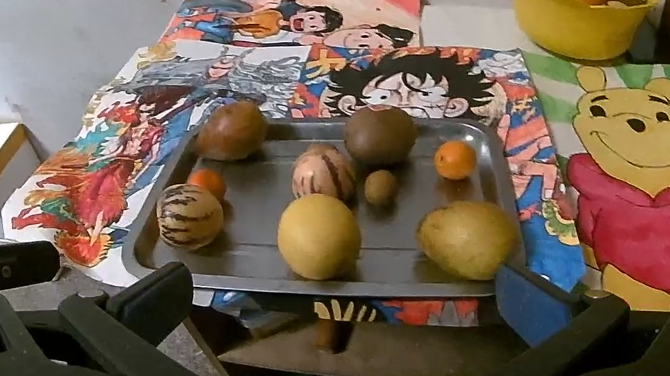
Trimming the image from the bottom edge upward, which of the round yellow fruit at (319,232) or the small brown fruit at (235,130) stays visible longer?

The small brown fruit

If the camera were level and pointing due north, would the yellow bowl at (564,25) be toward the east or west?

East

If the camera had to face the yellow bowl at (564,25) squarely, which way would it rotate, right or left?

Right

